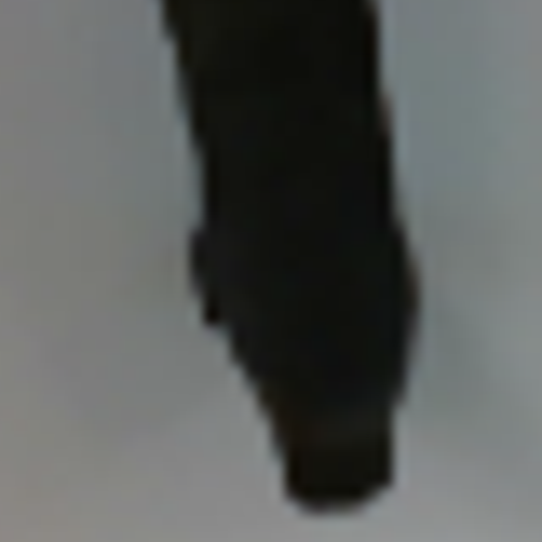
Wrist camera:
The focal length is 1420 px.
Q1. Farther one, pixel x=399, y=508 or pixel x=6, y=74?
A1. Pixel x=399, y=508.

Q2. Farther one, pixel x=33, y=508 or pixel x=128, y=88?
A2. Pixel x=33, y=508.

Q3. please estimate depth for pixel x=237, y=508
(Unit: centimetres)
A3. 33.9 cm.

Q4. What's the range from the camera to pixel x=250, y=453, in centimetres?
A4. 33.0 cm.

